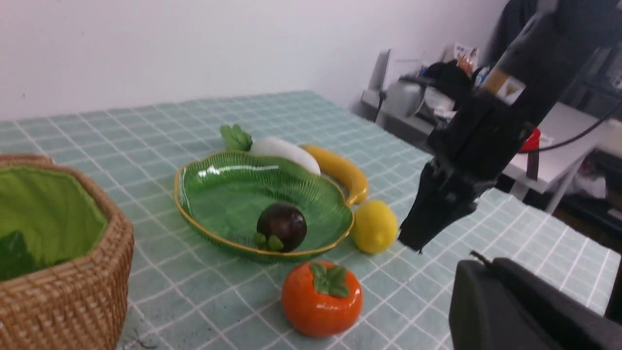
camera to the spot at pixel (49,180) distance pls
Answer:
About 0.39 m
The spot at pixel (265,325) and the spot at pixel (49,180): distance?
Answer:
About 0.24 m
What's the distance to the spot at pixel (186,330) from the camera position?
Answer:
About 0.42 m
